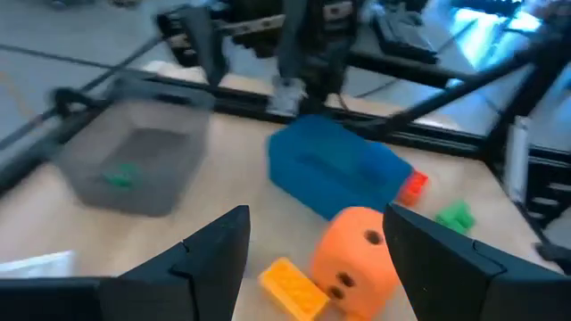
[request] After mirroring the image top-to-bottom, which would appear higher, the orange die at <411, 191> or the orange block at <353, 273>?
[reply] The orange block.
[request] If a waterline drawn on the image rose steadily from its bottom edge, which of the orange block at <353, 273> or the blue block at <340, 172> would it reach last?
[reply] The blue block.
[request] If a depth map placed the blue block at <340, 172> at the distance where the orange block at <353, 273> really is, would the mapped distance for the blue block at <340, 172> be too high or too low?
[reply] Too low.
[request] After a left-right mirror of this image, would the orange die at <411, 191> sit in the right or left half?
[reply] Left.
